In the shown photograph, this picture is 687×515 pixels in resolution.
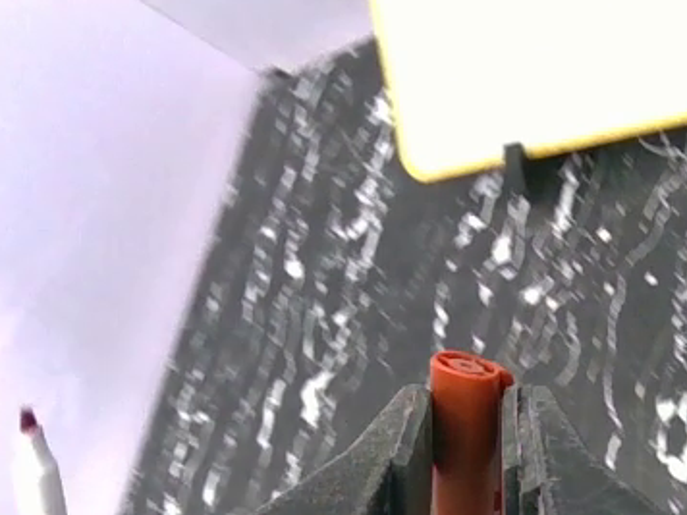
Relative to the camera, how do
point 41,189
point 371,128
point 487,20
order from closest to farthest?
1. point 487,20
2. point 371,128
3. point 41,189

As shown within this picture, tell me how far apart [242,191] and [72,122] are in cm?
16.3

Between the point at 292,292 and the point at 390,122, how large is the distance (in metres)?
0.16

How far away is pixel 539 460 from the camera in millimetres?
98

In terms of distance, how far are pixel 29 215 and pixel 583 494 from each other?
0.80 meters

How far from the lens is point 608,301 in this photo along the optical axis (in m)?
0.43

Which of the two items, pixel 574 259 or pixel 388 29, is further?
pixel 388 29

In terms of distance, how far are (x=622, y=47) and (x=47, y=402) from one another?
1.979ft

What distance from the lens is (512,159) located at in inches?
19.21

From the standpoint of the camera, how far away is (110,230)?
2.827 feet

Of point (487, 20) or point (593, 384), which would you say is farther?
point (487, 20)

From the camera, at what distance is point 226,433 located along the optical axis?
0.70m

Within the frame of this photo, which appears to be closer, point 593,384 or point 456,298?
point 593,384

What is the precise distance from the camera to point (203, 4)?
2.909ft

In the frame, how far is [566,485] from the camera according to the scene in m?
0.09

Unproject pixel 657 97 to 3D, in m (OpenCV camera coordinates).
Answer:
(0.162, -0.084, 0.417)

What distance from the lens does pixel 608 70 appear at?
1.440ft

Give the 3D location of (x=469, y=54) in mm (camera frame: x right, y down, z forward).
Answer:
(79, -125, 519)

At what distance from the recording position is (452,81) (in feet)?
1.75

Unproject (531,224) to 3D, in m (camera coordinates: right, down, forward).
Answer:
(0.116, -0.021, 0.508)

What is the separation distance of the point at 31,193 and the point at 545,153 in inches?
20.39

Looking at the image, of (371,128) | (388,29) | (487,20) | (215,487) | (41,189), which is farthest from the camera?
(41,189)

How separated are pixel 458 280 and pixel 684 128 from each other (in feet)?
0.57
